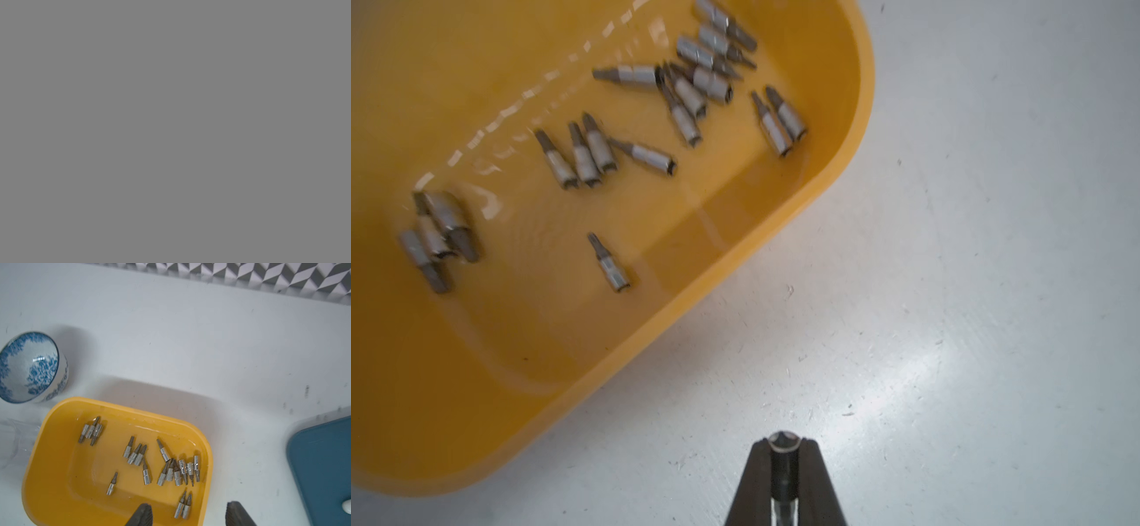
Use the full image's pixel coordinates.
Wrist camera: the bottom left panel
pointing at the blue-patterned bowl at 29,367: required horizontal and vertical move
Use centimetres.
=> left 27.4; up 2.0
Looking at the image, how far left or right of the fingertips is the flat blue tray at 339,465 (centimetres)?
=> right 23.9
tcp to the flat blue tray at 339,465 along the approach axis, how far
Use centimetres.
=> 12.5
